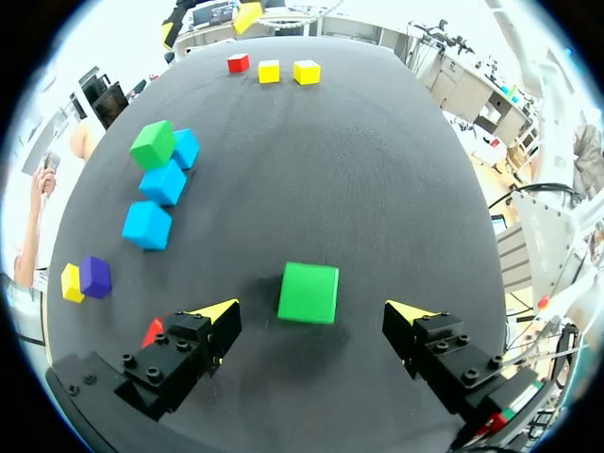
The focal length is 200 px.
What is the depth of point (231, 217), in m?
0.148
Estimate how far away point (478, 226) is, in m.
0.160
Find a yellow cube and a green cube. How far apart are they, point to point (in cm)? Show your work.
Yellow cube: pixel (307, 71), depth ≈ 21.5 cm
Green cube: pixel (309, 285), depth ≈ 10.3 cm
Offset in the image plane ≈ 25.6 cm
Depth offset = 21.5 - 10.3 = 11.2 cm
Total distance = √(offset in the image plane² + depth offset²) = √(25.6² + 11.2²) = 27.9 cm
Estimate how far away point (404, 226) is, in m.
0.154
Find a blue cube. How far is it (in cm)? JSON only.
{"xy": [162, 184], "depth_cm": 12.5}
